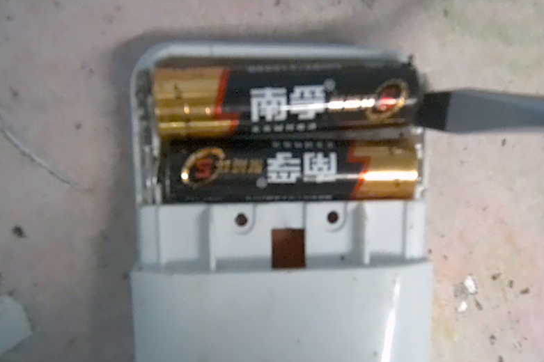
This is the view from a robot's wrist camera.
the battery located at 255,97 depth value ... 3 in.
